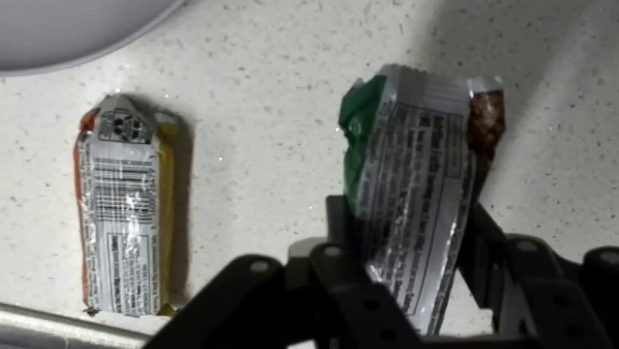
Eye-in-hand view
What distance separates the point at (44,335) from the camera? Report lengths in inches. about 11.6 in
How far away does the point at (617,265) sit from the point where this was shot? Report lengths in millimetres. about 118 mm
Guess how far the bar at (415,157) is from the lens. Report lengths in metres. about 0.139 m
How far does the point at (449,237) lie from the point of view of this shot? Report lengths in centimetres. about 14.1 cm
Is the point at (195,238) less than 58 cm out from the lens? yes
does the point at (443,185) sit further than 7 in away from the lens no
